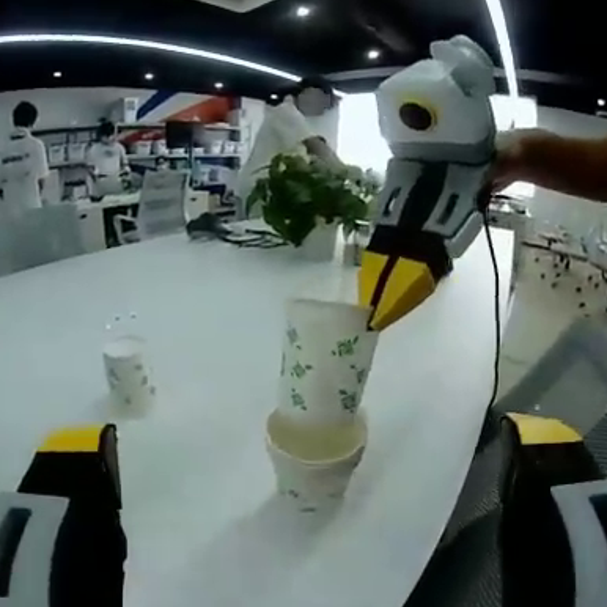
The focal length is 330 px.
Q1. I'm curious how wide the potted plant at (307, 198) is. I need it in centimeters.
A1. Around 30.4 centimeters, I'd say.

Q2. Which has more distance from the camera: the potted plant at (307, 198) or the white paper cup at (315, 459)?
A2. I'd go with the potted plant.

